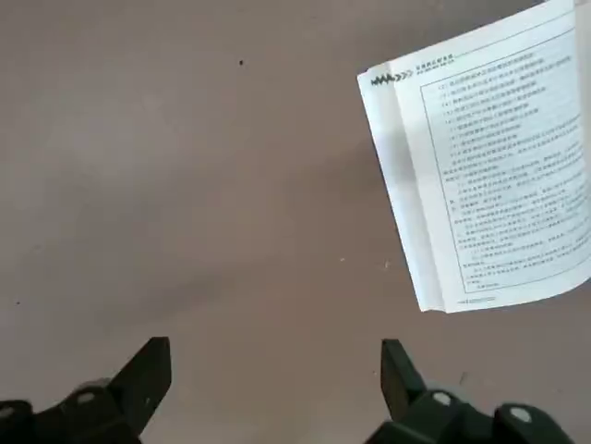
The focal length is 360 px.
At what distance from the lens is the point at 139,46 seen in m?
0.277

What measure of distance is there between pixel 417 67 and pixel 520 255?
7.31 inches

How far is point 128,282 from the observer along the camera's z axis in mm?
350

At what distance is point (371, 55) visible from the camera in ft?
0.928

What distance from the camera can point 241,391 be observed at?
404 millimetres

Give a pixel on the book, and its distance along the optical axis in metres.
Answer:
(489, 176), 0.286 metres

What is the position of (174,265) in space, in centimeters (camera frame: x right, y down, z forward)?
(-11.8, 3.7, 34.5)

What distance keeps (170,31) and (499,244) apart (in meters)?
0.322

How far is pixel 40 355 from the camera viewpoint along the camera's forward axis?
380 millimetres

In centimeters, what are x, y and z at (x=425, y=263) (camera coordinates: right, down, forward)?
(12.2, 3.5, 34.1)

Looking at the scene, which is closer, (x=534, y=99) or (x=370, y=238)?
(x=534, y=99)

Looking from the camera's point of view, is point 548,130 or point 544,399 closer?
point 548,130

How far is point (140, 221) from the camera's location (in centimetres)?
32.8

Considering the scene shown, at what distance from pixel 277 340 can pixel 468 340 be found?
8.13 inches

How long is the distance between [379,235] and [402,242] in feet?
0.074

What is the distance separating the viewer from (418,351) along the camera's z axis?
15.30 inches

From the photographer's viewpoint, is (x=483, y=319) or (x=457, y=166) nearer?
(x=457, y=166)

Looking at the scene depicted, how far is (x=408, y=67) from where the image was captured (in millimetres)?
262
